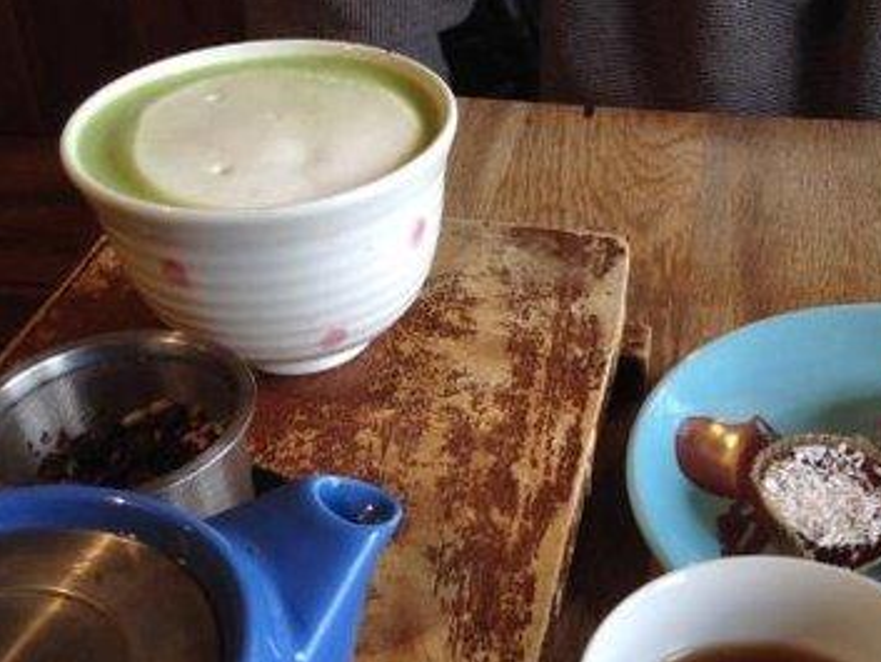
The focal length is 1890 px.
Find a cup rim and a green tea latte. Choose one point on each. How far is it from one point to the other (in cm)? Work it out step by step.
Cup rim: pixel (260, 48), depth: about 54.0 cm
Green tea latte: pixel (258, 133), depth: about 50.3 cm
Offset in the image plane: about 3.0 cm
Depth offset = 54.0 - 50.3 = 3.7 cm
Distance = sqrt(offset in the image plane^2 + depth offset^2) = sqrt(3.0^2 + 3.7^2) = 4.8 cm
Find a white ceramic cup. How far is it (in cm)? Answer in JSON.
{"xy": [290, 246], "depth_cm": 47.8}
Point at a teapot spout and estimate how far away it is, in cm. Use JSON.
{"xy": [318, 565], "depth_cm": 37.7}
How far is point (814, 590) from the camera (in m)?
0.421
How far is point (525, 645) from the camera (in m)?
0.455
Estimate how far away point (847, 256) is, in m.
0.632
